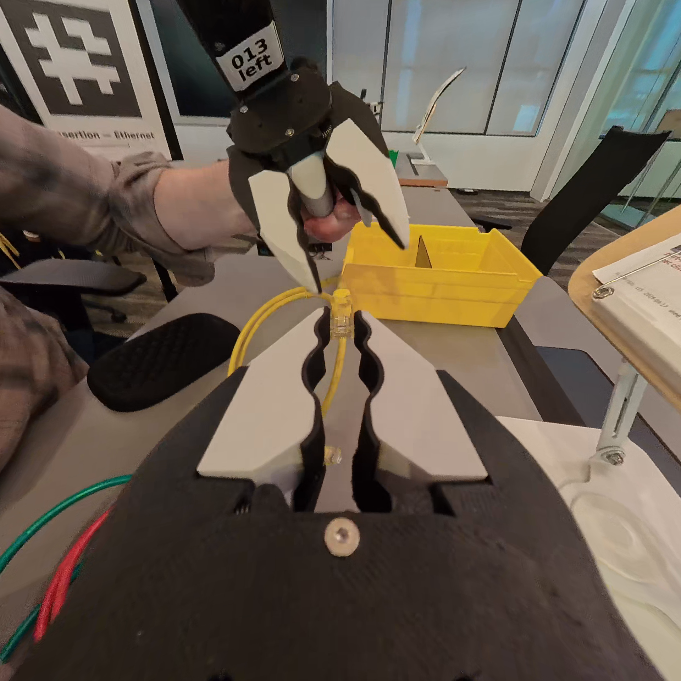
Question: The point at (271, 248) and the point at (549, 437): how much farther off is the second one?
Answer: 12.9 centimeters

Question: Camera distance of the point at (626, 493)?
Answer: 26.4 centimeters

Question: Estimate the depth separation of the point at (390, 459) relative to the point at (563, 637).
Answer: 2.8 centimeters

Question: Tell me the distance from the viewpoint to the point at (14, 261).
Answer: 123.4 centimeters

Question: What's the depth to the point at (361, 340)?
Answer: 11.9 centimeters

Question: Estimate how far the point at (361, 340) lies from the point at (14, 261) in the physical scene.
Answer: 183.5 centimeters

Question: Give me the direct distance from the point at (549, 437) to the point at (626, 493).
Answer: 6.9 centimeters

